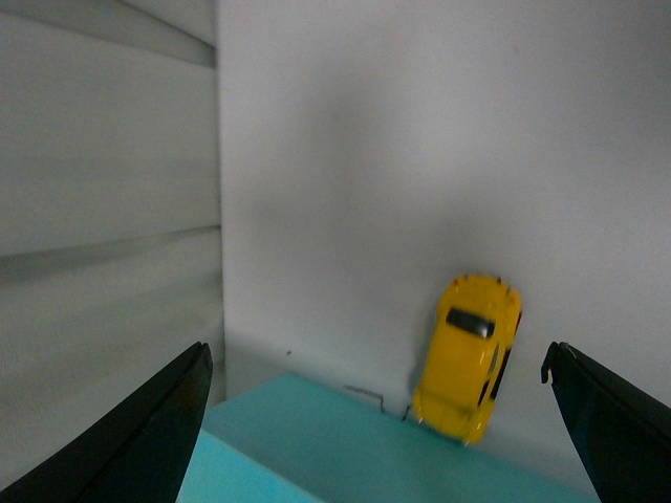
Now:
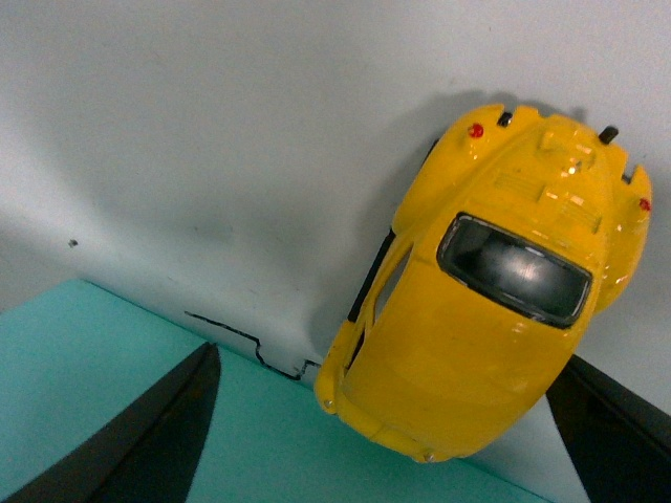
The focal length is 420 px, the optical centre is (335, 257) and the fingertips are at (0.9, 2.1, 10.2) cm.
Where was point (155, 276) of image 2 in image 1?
[329, 366]
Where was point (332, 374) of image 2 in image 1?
[418, 394]
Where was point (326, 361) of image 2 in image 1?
[416, 390]
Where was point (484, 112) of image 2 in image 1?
[459, 276]
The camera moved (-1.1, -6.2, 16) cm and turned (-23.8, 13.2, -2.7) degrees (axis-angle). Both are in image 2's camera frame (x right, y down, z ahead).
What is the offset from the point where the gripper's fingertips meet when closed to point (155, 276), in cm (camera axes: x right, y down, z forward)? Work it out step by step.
In image 1: (329, 366)
Lens distortion: small
Without the rotation = (329, 366) rotated by (23.8, -13.2, 2.7) degrees = (229, 186)
Parallax in y = 186 - 276 = -90 px
Pixels from centre = 186 - 257 = -71 px
Depth = (focal length * move down - pixels from centre * move ahead) / parallax = (420 * (-6.2) - (-71) * 16) / (-90) = (-2604 - (-1136)) / (-90) = -1468 / (-90) = 16.3 cm
Right of the camera = (x - centre x) * depth / focal length = (155 - 335) * 16.3 / 420 = -7.0 cm
Down from the camera = (y - centre y) * depth / focal length = (276 - 257) * 16.3 / 420 = 0.7 cm
From the fingertips = (right, down, depth) - fingertips = (-7.0, 0.7, 16.3) - (0.9, 2.1, 10.2) = (-7.9, -1.4, 6.1) cm
Is that point where the fingertips would close? no
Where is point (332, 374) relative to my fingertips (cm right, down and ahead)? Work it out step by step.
In image 1: (418, 394)
Lens distortion: small
Without the rotation = (418, 394) rotated by (23.8, -13.2, 2.7) degrees = (315, 215)
Parallax in y = 215 - 374 = -159 px
Pixels from centre = 215 - 257 = -42 px
Depth = (focal length * move down - pixels from centre * move ahead) / parallax = (420 * (-6.2) - (-42) * 16) / (-159) = (-2604 - (-672)) / (-159) = -1932 / (-159) = 12.2 cm
Right of the camera = (x - centre x) * depth / focal length = (332 - 335) * 12.2 / 420 = -0.1 cm
Down from the camera = (y - centre y) * depth / focal length = (374 - 257) * 12.2 / 420 = 3.4 cm
From the fingertips = (right, down, depth) - fingertips = (-0.1, 3.4, 12.2) - (0.9, 2.1, 10.2) = (-1.0, 1.3, 2.0) cm
Is that point where the fingertips would close? no
